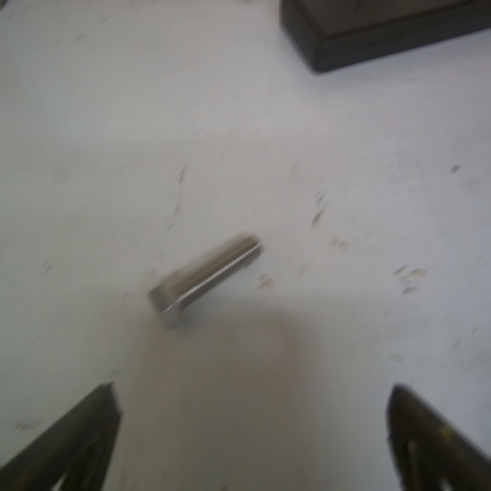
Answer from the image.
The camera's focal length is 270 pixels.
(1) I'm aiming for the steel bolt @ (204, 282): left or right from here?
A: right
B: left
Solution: B
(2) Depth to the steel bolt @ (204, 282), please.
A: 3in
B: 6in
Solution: B
